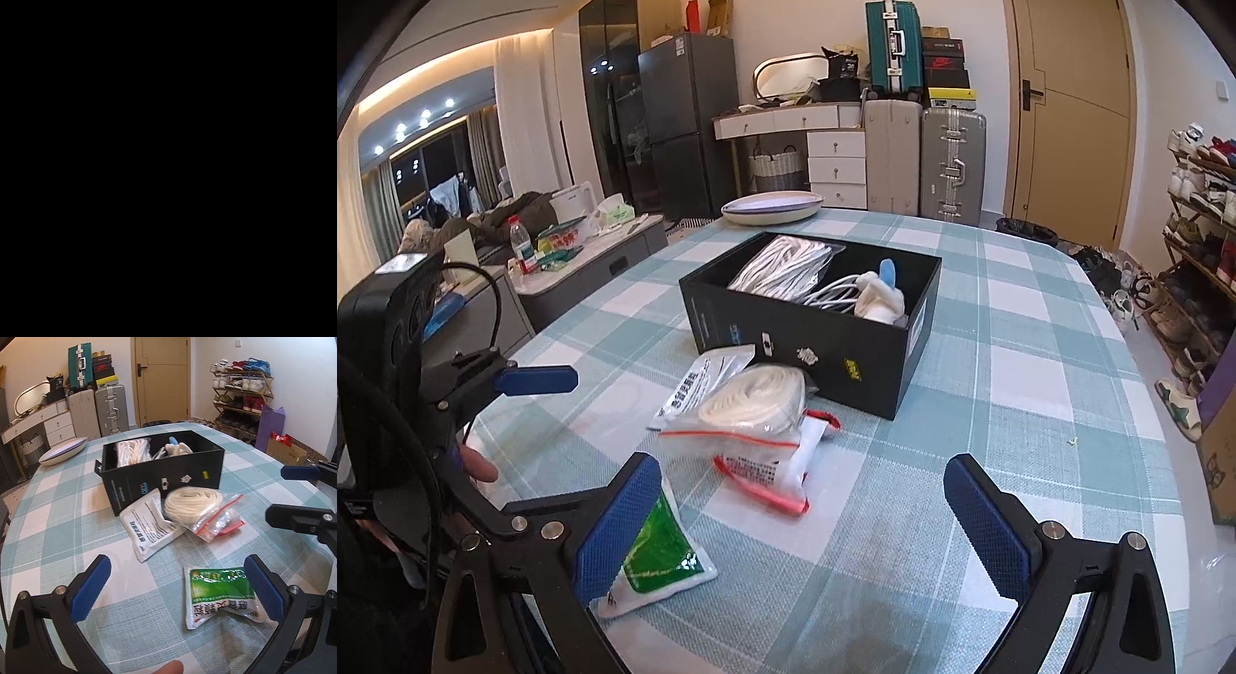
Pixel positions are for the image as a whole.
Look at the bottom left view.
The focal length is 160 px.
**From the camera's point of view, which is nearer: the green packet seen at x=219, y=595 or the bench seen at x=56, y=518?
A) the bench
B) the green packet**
B

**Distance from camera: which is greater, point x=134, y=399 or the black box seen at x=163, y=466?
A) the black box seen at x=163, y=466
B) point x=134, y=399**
B

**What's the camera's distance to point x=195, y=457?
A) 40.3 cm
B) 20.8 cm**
B

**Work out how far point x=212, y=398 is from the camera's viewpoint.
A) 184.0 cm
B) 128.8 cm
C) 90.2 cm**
A

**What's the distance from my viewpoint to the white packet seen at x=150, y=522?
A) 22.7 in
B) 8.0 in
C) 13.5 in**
B

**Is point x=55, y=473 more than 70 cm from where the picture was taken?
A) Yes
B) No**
B

